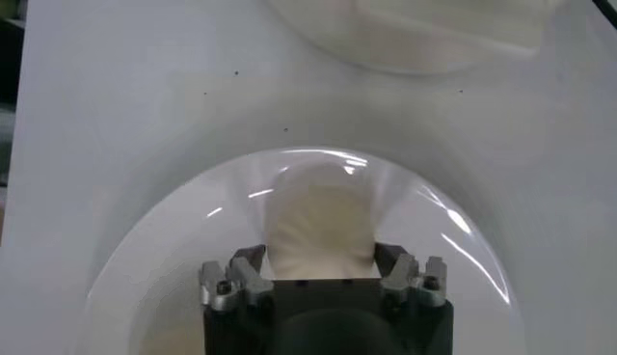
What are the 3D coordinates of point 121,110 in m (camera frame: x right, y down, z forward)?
(-0.148, -0.057, 0.247)

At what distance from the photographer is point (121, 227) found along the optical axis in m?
0.239

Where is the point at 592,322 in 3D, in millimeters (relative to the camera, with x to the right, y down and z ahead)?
(238, 117, 265)

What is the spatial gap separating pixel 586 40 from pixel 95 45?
42.6cm

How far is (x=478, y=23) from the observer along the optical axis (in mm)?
269

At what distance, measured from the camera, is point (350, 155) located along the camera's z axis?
0.759ft

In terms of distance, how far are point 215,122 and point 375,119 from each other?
13.0 centimetres

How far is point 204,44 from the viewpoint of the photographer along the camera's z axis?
0.258 meters

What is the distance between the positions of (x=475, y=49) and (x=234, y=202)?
0.240 m

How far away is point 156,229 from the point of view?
0.723ft

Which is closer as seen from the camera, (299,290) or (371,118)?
(299,290)

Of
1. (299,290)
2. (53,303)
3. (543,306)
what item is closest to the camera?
(299,290)

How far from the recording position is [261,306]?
0.480 feet

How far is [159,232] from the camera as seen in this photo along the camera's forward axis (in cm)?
22.2

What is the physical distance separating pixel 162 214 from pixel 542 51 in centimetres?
34.9

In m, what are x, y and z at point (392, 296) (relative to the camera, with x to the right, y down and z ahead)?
(0.039, 0.054, 0.150)

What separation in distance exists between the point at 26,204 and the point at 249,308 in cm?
20.8

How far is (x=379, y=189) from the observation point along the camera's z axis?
238 mm

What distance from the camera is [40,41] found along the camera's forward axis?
0.246m

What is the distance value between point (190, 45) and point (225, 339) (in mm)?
225

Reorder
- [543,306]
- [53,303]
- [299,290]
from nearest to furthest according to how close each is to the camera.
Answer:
[299,290] < [53,303] < [543,306]

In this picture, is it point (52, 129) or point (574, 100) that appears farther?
point (574, 100)
